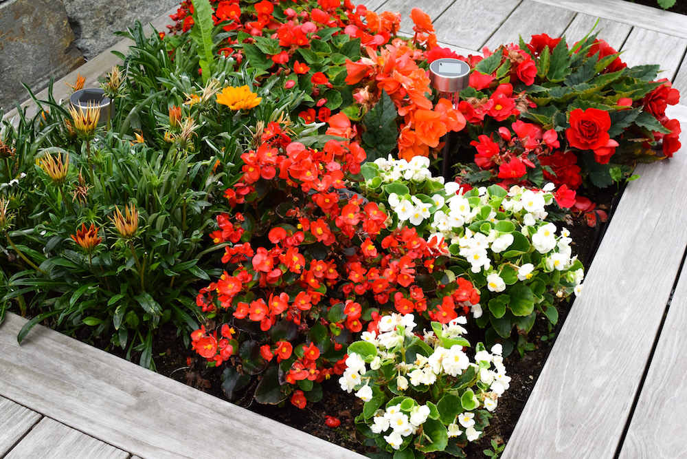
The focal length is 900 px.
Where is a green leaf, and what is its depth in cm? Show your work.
Location: (380, 129)
Opposite edges: (375, 159), (385, 91)
Size in the image = sqrt((385 - 375)^2 + (159 - 91)^2) = 69 px
Real size ≈ 12.2 cm
Distance from the camera = focal length * real size / size in the image = 900 * 12.2 / 69 = 159.1 cm
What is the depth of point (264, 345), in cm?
135.7
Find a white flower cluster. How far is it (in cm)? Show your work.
Location: (424, 375)
Opposite edges: (344, 372), (509, 379)
Size in the image = sqrt((509 - 344)^2 + (379 - 372)^2) = 165 px
Real size ≈ 23.1 cm
Distance from the camera = focal length * real size / size in the image = 900 * 23.1 / 165 = 126.0 cm
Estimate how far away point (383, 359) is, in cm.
128.6
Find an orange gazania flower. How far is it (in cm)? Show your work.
Location: (238, 98)
Opposite edges: (217, 95), (262, 100)
Size in the image = sqrt((262 - 217)^2 + (100 - 95)^2) = 45 px
Real size ≈ 7.3 cm
Distance from the camera = focal length * real size / size in the image = 900 * 7.3 / 45 = 146.0 cm
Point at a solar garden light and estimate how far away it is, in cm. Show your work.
Location: (448, 90)
Opposite edges: (446, 178), (450, 57)
Size in the image = sqrt((450 - 446)^2 + (178 - 57)^2) = 121 px
Real size ≈ 20.8 cm
Distance from the camera = focal length * real size / size in the image = 900 * 20.8 / 121 = 154.7 cm
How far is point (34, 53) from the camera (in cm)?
200.3
